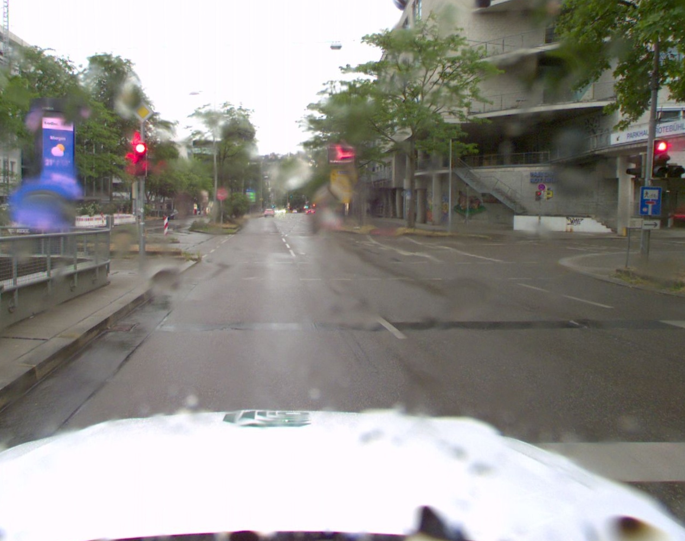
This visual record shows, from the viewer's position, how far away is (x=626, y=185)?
33527 millimetres

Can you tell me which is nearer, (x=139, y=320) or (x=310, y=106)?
(x=139, y=320)

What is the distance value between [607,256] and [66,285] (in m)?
18.0

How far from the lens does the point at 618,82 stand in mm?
15758

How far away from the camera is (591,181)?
130 ft

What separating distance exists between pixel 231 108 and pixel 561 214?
27111 millimetres

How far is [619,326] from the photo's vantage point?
7821 millimetres

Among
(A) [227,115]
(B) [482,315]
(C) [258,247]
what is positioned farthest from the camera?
(A) [227,115]

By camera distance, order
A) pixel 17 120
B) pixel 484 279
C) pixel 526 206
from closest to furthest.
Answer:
pixel 484 279 → pixel 17 120 → pixel 526 206

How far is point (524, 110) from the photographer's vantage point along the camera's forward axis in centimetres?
3977

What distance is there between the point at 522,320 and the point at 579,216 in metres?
32.9

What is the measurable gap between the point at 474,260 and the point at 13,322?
47.4 feet

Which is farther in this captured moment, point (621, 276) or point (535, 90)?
point (535, 90)

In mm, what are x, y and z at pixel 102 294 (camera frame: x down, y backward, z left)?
(417, -8680, 4181)

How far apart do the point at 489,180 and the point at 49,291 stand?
40.5 metres

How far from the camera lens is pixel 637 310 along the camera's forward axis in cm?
918

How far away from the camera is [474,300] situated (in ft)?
32.3

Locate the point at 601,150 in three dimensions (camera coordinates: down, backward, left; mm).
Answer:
(-7286, -34076, -15276)

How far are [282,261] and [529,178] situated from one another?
29.9 meters

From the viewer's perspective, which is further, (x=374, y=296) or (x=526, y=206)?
(x=526, y=206)

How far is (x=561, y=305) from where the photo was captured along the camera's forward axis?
30.6 feet

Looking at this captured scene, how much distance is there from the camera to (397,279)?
41.0ft

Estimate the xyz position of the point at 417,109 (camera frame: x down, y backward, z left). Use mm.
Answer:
(-9317, -30835, -4164)
